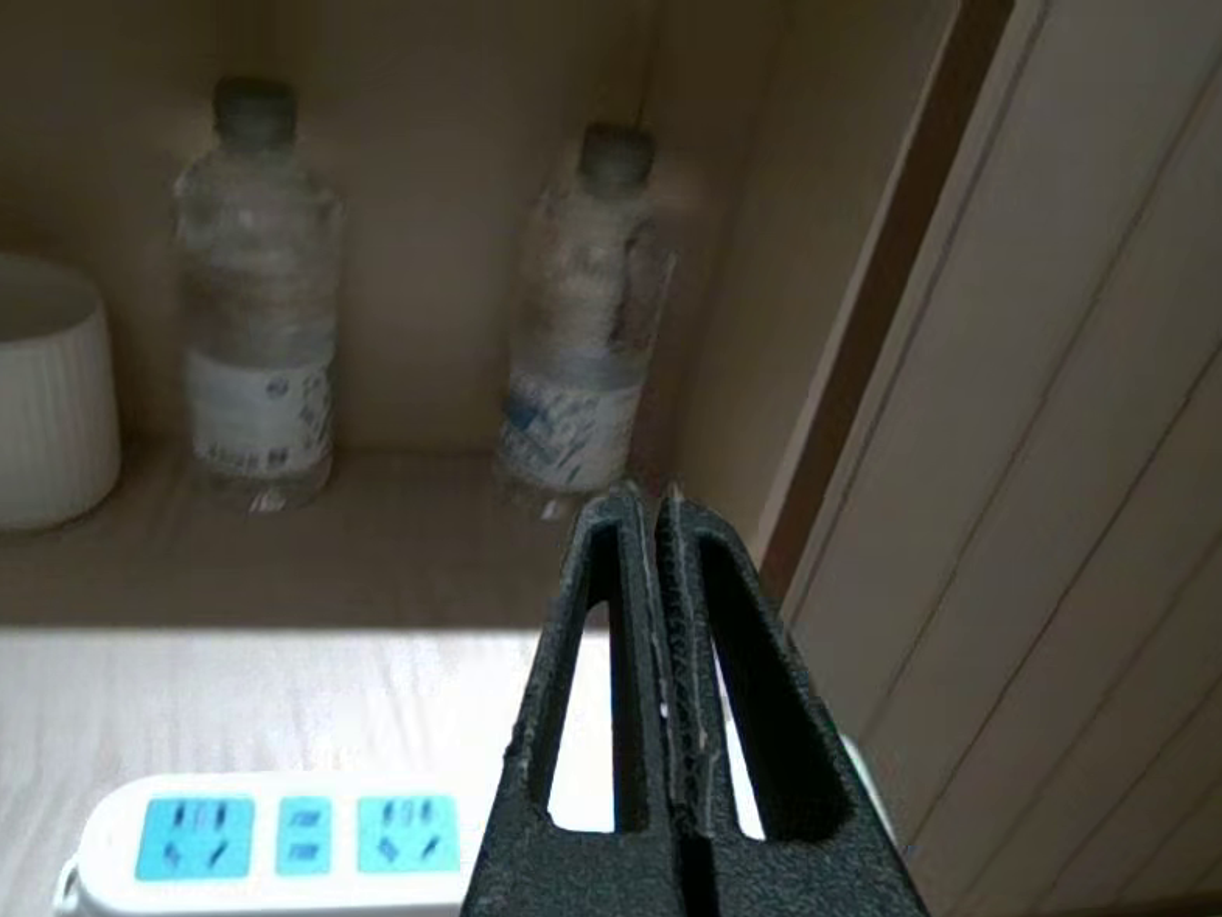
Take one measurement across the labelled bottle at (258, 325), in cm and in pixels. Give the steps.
Physical size ≈ 20.5 cm
Edges: (258, 80), (258, 512)
Apparent size = 512 - 80 = 432 px
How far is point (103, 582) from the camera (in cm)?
46.9
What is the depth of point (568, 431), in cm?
50.3
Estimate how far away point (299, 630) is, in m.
0.462
